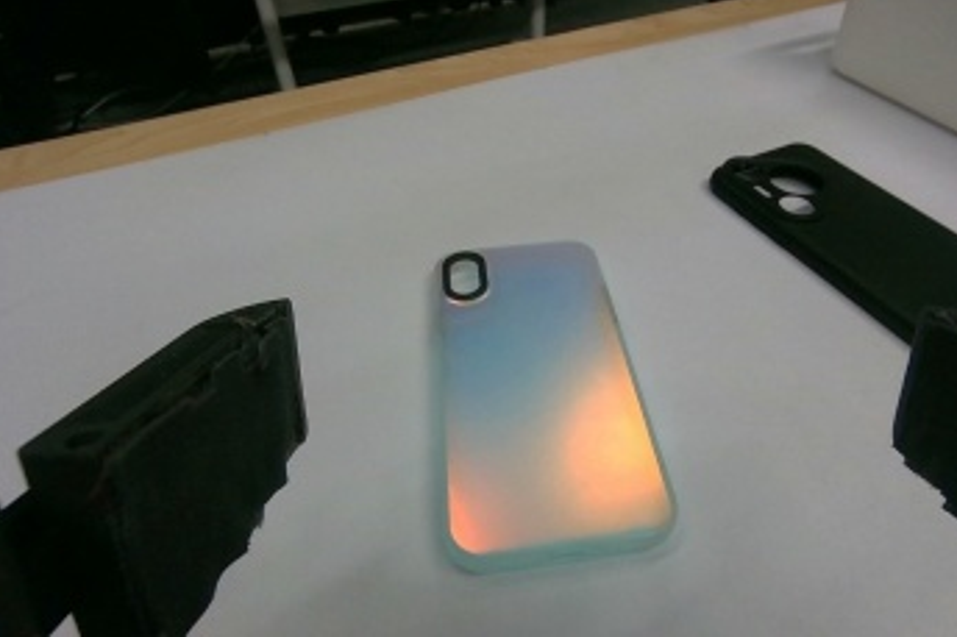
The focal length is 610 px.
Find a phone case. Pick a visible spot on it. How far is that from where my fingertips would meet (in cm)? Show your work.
Where the fingertips would meet: pixel (594, 343), depth ≈ 11.4 cm
Phone case: pixel (557, 488), depth ≈ 20.5 cm
Forward = object depth − fingertip depth = 20.5 − 11.4 = 9.1 cm
Right of the fingertips ≈ -0.5 cm
Down from the fingertips ≈ 5.5 cm
Distance = √(forward² + right² + down²) = √(9.1² + (-0.5)² + 5.5²) = 10.6 cm
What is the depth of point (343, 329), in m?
0.26
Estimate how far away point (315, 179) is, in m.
0.34
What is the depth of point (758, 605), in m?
0.18
